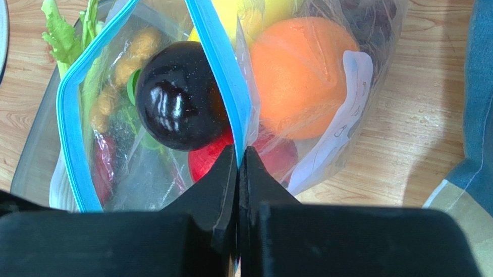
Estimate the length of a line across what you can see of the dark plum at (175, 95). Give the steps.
Actual size ≈ 5.9 cm
Endpoints: (160, 51), (195, 149)
Size in the image = sqrt((195 - 160)^2 + (149 - 51)^2) = 104 px
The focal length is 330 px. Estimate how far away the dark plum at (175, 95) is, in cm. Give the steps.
Depth = focal length * actual size / size in the image = 330 * 5.9 / 104 = 18.7 cm
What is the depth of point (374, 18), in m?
0.287
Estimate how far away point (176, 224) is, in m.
0.037
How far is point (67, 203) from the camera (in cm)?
40.6
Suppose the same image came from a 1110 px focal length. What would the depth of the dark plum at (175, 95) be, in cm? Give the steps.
Depth = focal length * actual size / size in the image = 1110 * 5.9 / 104 = 63.0 cm
